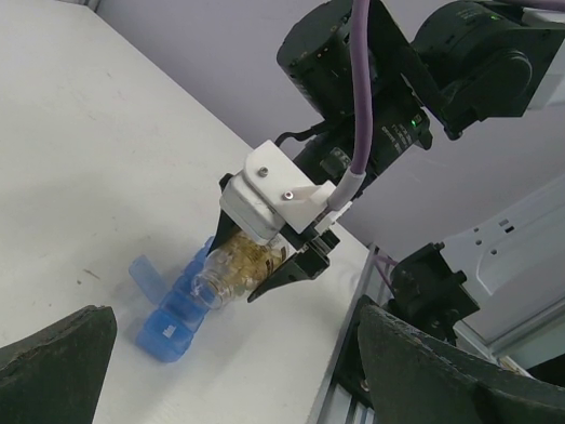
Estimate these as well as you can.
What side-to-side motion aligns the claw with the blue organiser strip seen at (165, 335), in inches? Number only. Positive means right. -2.1
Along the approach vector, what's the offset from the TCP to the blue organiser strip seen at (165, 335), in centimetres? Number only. 8.9
